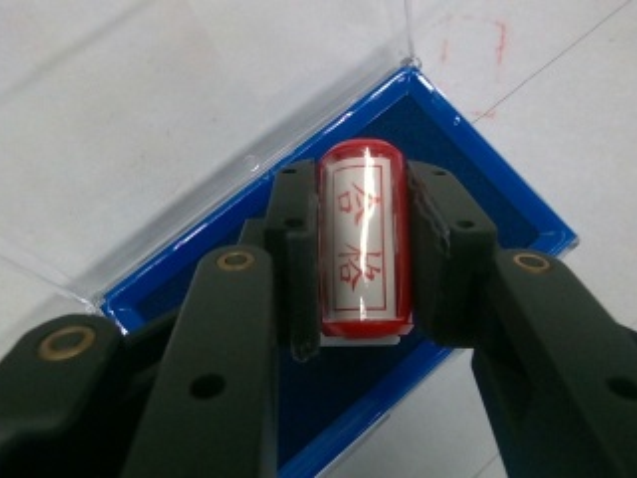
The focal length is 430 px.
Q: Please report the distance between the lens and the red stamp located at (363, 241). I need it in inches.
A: Roughly 3.9 in.
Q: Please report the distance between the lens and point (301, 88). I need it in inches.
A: Roughly 6.6 in.
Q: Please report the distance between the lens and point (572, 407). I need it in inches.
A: Roughly 2.0 in.
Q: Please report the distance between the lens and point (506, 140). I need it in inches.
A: Roughly 6.4 in.
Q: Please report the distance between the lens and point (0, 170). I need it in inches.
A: Roughly 6.4 in.
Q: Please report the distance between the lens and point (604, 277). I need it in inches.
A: Roughly 6.0 in.
